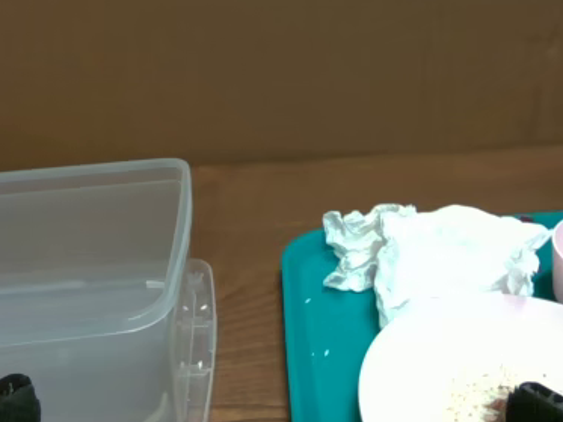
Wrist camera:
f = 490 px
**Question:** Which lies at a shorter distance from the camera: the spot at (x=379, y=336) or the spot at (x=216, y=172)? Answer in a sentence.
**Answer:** The nearer to the camera, of the spot at (x=379, y=336) and the spot at (x=216, y=172), is the spot at (x=379, y=336).

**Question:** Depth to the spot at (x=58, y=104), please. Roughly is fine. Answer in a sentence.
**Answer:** The distance from the camera to the spot at (x=58, y=104) is 23 inches.

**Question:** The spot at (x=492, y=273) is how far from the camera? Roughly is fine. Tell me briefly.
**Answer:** The depth of the spot at (x=492, y=273) is 13 inches.

